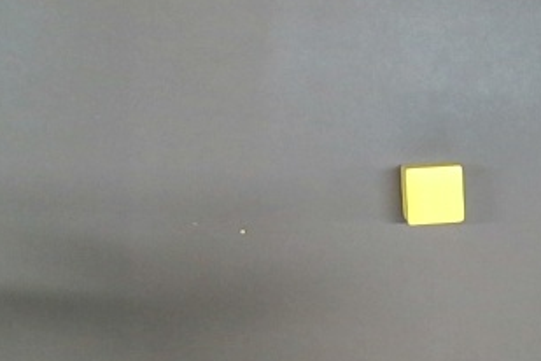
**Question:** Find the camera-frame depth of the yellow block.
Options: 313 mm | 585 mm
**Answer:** 585 mm

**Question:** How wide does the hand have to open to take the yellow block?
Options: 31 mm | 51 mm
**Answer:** 51 mm

